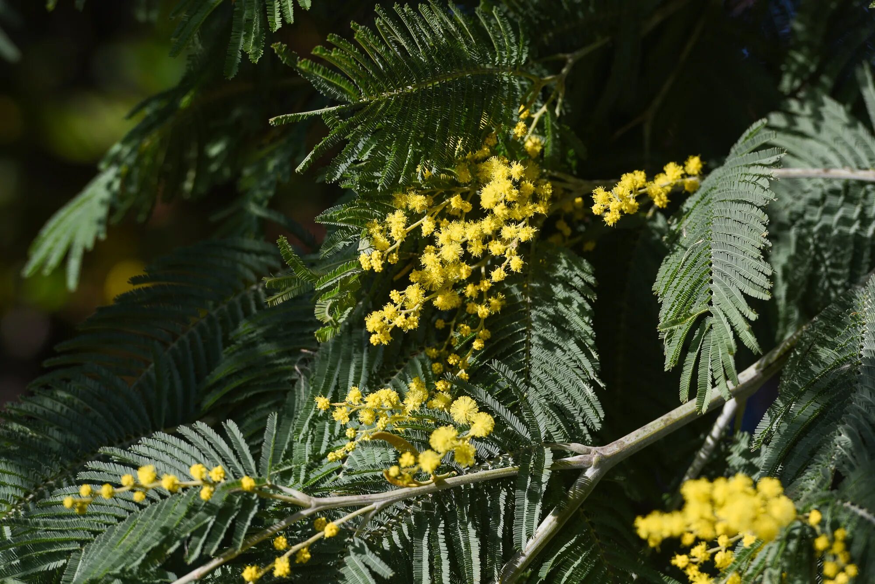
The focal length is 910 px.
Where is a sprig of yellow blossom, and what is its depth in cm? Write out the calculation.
Location: (456, 246)
Edges: (386, 344), (528, 137)
Size in the image = √((528 − 386)² + (344 − 137)²) = 251 px
Physical size ≈ 8.2 cm
Depth = focal length × physical size ÷ size in the image = 910 × 8.2 ÷ 251 = 29.7 cm
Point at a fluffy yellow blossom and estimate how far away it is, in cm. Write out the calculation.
Location: (643, 186)
Edges: (557, 223), (701, 167)
Size in the image = √((701 − 557)² + (223 − 167)²) = 155 px
Physical size ≈ 5.1 cm
Depth = focal length × physical size ÷ size in the image = 910 × 5.1 ÷ 155 = 29.9 cm
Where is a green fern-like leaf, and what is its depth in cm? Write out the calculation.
Location: (716, 267)
Edges: (685, 400), (753, 125)
Size in the image = √((753 − 685)² + (400 − 125)²) = 283 px
Physical size ≈ 8.7 cm
Depth = focal length × physical size ÷ size in the image = 910 × 8.7 ÷ 283 = 28.0 cm
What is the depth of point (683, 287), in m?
0.277
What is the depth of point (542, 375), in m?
0.302
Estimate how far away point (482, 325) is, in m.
0.303
